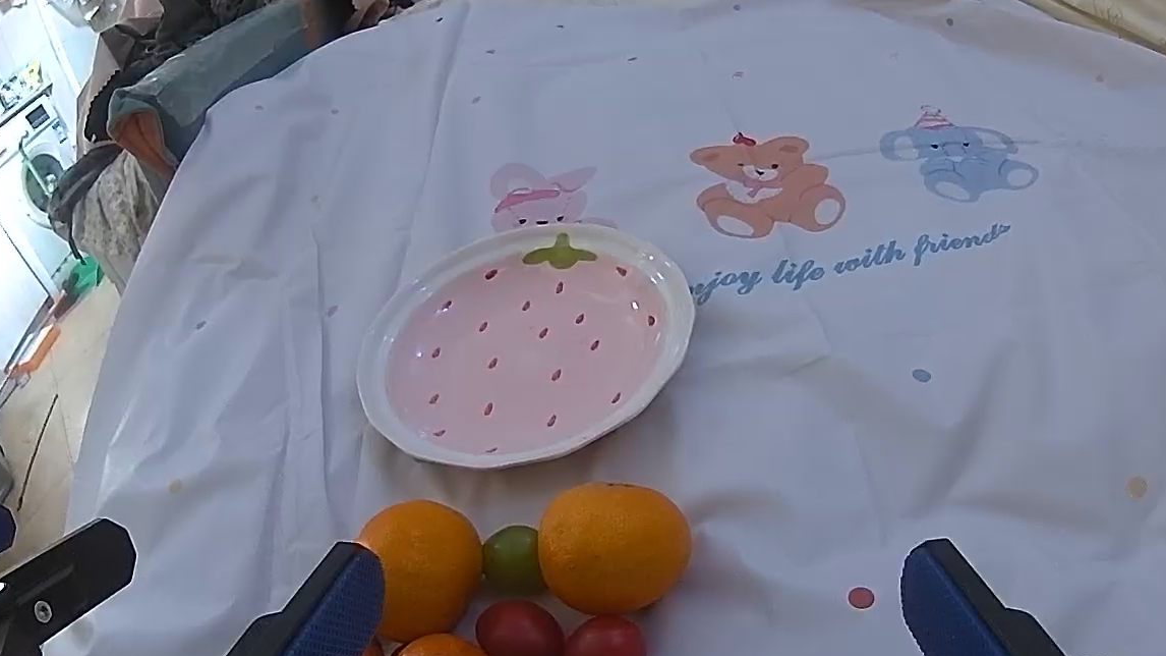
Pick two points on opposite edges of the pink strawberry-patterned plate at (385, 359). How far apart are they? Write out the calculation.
Physical span ≈ 20.1 cm
Edge pixels: (360, 398), (692, 295)
Apparent span = √((692 - 360)² + (398 - 295)²) = 348 px
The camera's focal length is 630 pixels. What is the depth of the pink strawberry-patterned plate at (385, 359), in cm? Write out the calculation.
Depth = focal length × physical span / apparent span = 630 × 20.1 / 348 = 36.4 cm
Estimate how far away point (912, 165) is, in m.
0.43
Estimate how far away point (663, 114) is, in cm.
54.1
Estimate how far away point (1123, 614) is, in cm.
19.0
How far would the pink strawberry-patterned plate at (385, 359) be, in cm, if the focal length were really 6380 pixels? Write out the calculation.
Depth = focal length × physical span / apparent span = 6380 × 20.1 / 348 = 368.5 cm
